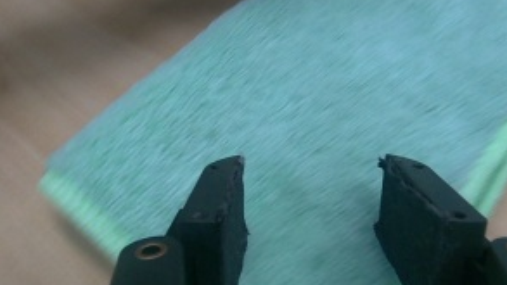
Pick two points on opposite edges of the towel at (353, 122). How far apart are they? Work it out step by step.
Actual span ≈ 13.7 cm
Edge pixels: (196, 39), (497, 199)
Apparent span = √((497 − 196)² + (199 − 39)²) = 341 px
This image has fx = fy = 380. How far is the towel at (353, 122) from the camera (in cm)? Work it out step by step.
Distance from the camera = focal length × actual span ÷ apparent span = 380 × 13.7 ÷ 341 = 15.3 cm
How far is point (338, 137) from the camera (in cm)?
13.7
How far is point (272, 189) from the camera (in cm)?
12.7
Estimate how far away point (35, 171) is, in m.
0.15
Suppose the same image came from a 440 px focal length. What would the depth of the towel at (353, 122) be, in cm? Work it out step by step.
Distance from the camera = focal length × actual span ÷ apparent span = 440 × 13.7 ÷ 341 = 17.7 cm
